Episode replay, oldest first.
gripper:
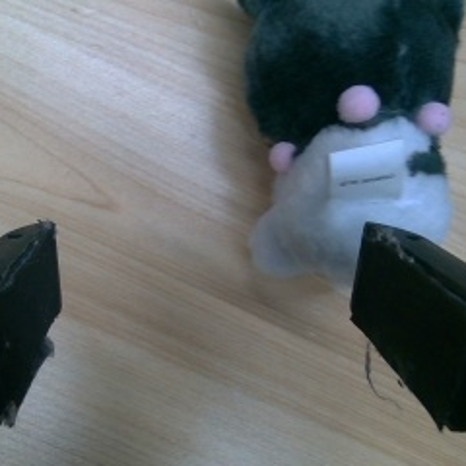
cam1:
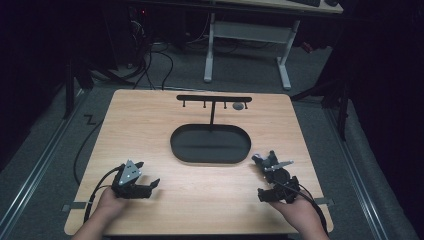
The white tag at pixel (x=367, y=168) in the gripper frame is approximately 18 millimetres in width.
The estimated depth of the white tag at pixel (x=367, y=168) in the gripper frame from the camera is 101 millimetres.
